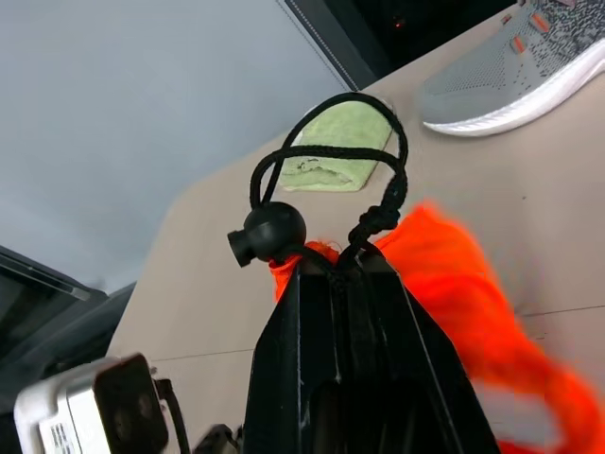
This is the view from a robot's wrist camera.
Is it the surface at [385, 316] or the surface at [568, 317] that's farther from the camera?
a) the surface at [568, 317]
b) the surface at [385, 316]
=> a)
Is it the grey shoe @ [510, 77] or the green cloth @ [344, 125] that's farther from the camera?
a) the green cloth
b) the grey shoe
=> a)
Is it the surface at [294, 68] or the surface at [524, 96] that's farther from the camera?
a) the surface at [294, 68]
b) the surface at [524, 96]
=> a)
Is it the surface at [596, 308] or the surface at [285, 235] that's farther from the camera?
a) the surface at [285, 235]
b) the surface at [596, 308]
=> b)
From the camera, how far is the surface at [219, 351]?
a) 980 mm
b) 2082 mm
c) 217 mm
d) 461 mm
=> d)
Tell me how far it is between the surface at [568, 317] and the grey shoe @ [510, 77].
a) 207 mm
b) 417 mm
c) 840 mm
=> a)
